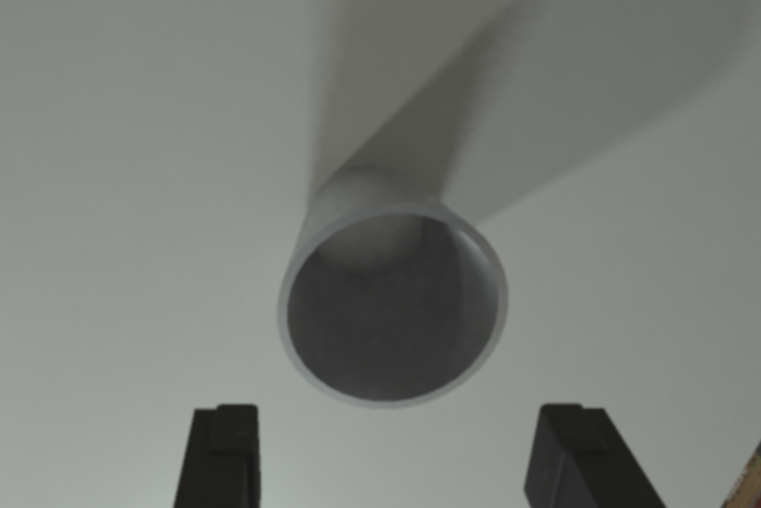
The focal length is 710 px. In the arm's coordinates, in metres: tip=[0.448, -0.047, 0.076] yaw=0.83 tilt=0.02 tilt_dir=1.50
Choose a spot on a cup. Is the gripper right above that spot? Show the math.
Cup: pixel (389, 293)
Spot straight below the gripper: (350, 241)
Error right in the picture ≈ 0.015 m
Error up in the picture ≈ -0.016 m
Picture right, in the arm's axes = (cos(yaw), sin(yaw)) = (cos(0.83), sin(0.83)) = (0.675, 0.738)
Picture up, in the arm's axes = (-sin(yaw), cos(yaw)) = (-0.738, 0.675)
Move = error right × picture right + error up × picture up = 0.015 × (0.675, 0.738) + (-0.016) × (-0.738, 0.675) = (0.022, 0.000) m
Goal = tip + move = (0.448, -0.047) + (0.022, 0.000) = (0.470, -0.047) m
Length of the move = √(0.022² + 0.000²) = 0.022 m
Lined up (within 0.02 m)? 0.022 ≥ 0.02, so no
